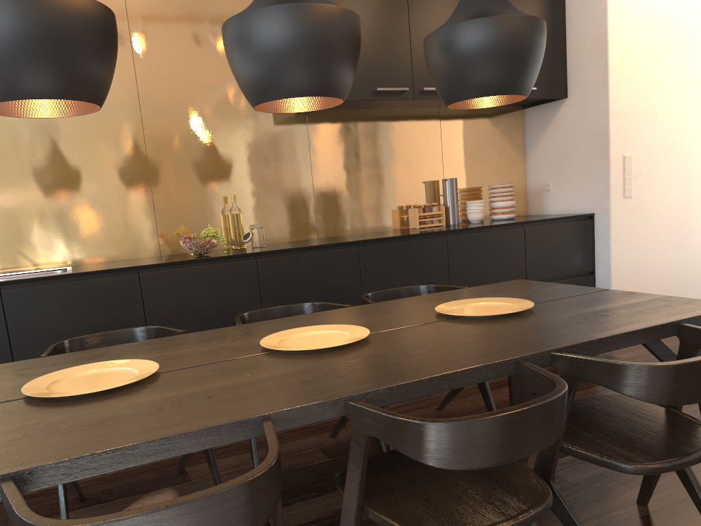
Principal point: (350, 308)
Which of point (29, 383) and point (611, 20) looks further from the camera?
point (611, 20)

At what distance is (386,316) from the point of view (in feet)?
7.48

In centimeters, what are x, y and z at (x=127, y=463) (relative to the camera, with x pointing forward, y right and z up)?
(119, -44, -30)

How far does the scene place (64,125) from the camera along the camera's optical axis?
3512 millimetres

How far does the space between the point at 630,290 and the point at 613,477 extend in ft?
8.15

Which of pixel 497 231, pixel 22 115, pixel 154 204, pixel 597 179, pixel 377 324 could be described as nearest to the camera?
pixel 22 115

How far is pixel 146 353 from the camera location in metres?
2.00

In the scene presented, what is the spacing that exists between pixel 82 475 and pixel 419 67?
11.3 feet

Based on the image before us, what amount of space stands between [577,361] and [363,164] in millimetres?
3050

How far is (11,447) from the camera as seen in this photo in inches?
48.4

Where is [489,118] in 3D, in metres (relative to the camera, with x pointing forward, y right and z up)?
(4.73, 1.08, 1.49)

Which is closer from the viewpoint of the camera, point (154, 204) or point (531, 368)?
point (531, 368)

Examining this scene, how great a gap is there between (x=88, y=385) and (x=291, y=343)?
0.61 meters

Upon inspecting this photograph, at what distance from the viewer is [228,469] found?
2.67 metres

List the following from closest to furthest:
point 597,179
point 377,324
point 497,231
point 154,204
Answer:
point 377,324, point 154,204, point 497,231, point 597,179

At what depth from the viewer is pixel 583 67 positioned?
4265 mm

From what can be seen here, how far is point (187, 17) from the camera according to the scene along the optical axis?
3.72m

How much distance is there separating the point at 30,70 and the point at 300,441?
2002mm

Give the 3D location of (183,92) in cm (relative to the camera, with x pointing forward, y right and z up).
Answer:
(376, -104, 134)

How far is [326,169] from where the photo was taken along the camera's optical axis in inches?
166

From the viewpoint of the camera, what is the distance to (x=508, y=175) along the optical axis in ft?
16.0

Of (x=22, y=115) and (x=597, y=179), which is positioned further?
(x=597, y=179)

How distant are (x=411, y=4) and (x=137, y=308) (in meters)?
2.52
